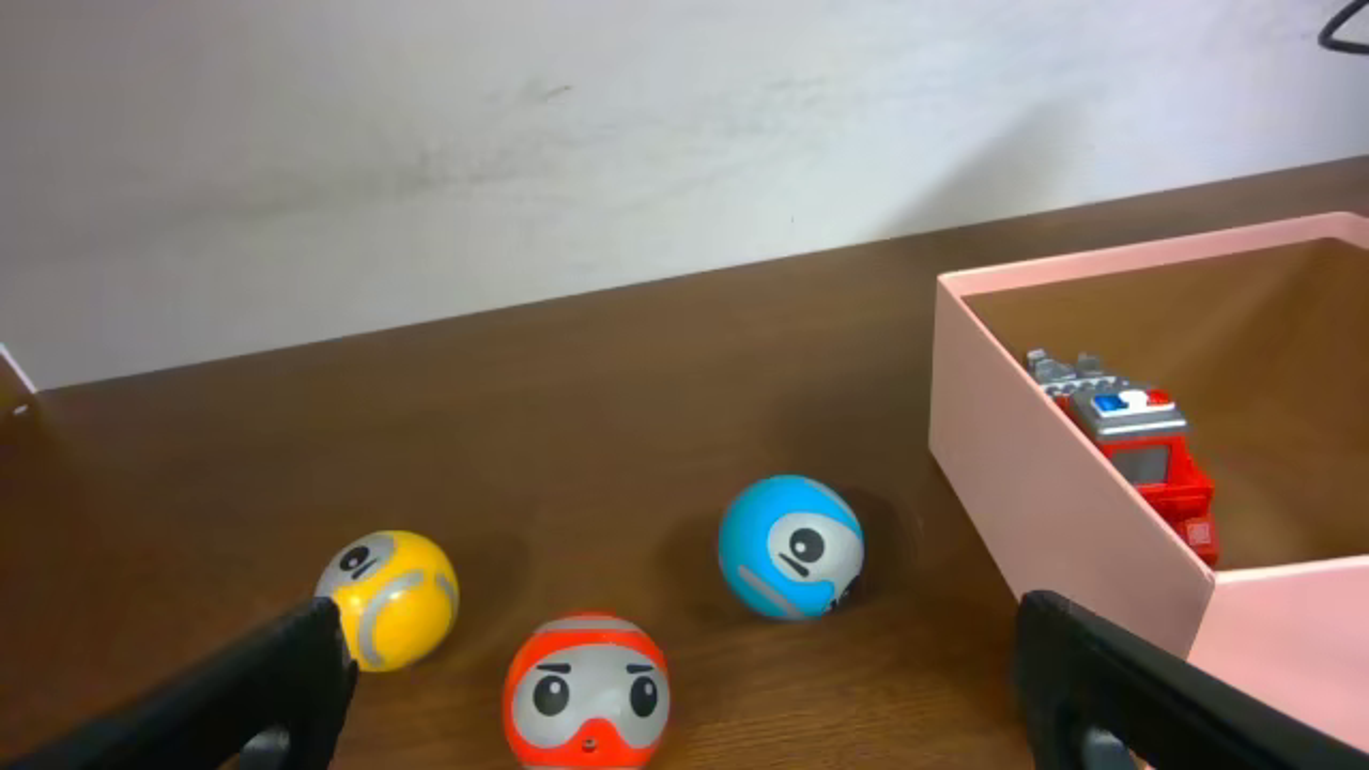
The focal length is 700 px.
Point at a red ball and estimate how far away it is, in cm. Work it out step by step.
Position in the image: (587, 689)
Edges: (503, 690), (670, 690)
Span in pixels = 670 − 503 = 167 px
True span ≈ 5.5 cm
Depth = focal length × true span / span in pixels = 700 × 5.5 / 167 = 23.1 cm
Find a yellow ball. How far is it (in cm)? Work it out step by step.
Position in the image: (390, 595)
Edges: (360, 537), (425, 653)
Span in pixels = √((425 − 360)² + (653 − 537)²) = 133 px
True span ≈ 5.5 cm
Depth = focal length × true span / span in pixels = 700 × 5.5 / 133 = 28.9 cm
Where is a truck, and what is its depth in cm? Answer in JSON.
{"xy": [1132, 445], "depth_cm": 25.9}
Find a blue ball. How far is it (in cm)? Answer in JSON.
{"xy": [790, 544], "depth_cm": 26.3}
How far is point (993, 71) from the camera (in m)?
0.551
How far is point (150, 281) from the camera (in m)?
0.577
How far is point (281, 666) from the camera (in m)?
0.079
